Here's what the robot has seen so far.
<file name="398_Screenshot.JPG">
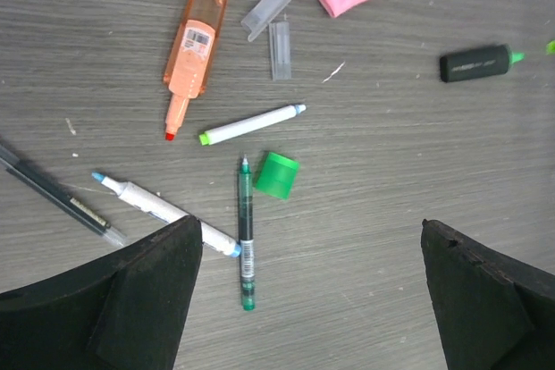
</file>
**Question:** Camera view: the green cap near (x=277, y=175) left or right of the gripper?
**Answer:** Left.

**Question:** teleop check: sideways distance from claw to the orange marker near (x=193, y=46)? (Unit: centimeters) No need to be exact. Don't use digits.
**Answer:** Left: eight centimetres.

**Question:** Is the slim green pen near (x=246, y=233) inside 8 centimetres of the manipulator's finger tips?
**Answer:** No.

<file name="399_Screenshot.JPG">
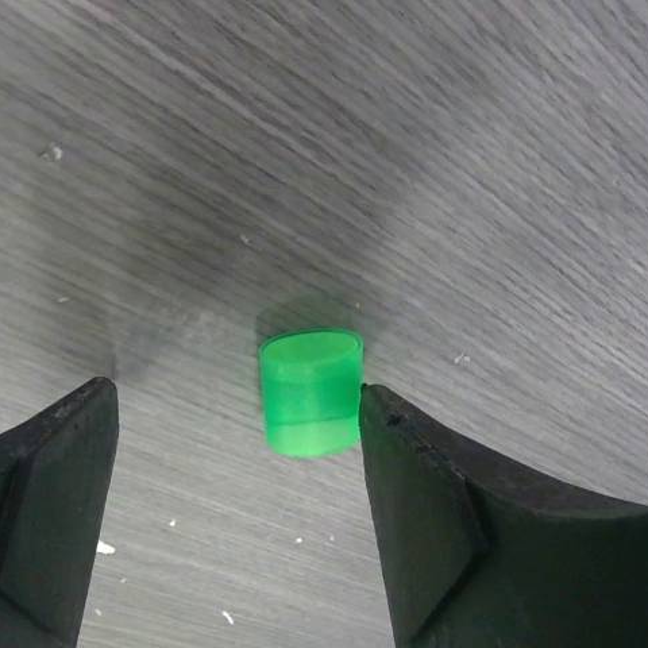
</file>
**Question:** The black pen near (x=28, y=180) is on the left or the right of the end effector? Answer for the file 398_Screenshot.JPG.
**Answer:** Left.

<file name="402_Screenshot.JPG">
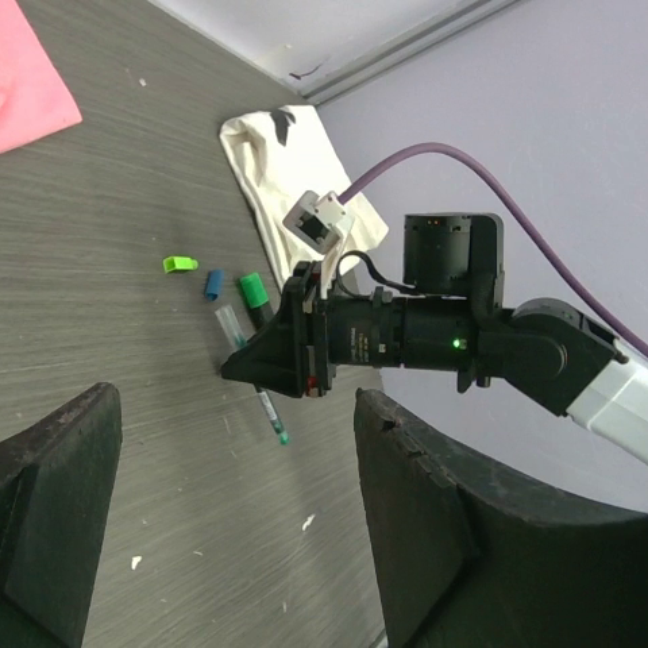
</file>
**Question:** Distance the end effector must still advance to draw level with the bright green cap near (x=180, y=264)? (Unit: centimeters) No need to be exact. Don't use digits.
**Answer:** Twenty-eight centimetres.

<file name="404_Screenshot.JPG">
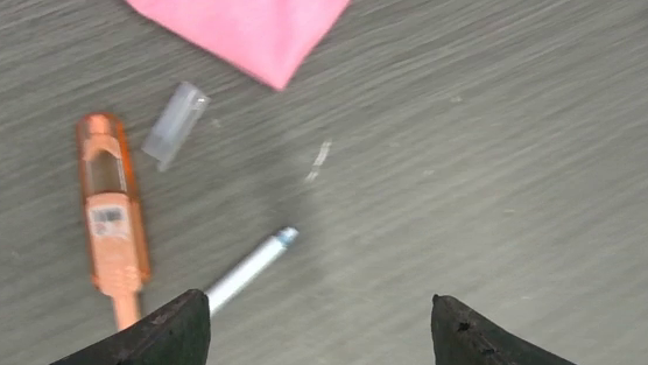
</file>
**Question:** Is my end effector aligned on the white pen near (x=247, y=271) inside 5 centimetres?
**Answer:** No.

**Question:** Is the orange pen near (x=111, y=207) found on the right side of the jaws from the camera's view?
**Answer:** No.

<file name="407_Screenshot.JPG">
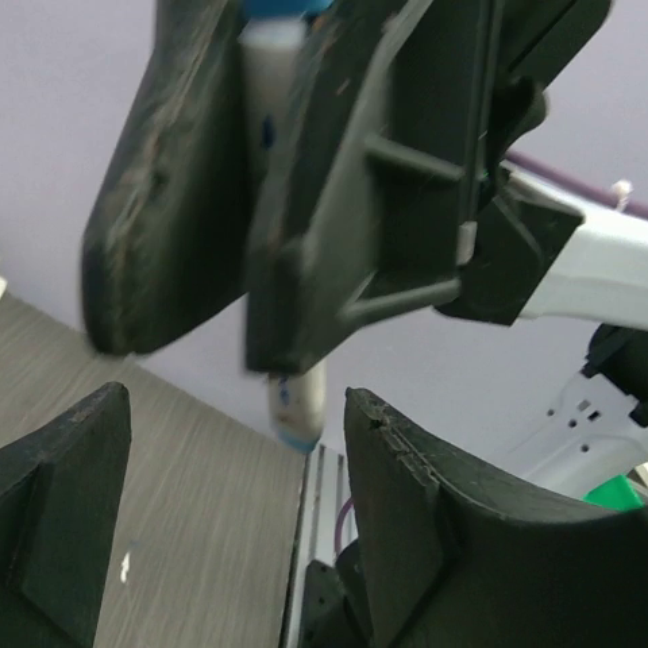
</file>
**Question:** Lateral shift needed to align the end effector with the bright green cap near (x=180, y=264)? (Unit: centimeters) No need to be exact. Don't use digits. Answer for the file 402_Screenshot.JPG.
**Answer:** Left: five centimetres.

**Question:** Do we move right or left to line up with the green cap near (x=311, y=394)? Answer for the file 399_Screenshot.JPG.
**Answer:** Right.

